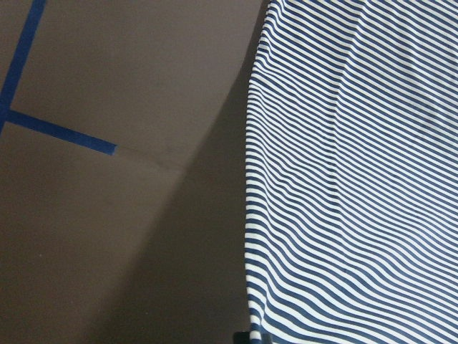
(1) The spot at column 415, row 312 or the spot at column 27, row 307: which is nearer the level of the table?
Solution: It's the spot at column 27, row 307.
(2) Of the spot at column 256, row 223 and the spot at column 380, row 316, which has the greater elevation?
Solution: It's the spot at column 256, row 223.
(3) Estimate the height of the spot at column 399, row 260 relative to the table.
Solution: Its height is 2 cm.
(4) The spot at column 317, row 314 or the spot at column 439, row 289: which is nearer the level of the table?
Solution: The spot at column 439, row 289 is lower.
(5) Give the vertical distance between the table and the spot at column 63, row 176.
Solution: It's 0 cm up.
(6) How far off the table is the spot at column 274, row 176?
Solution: Its height is 3 cm.
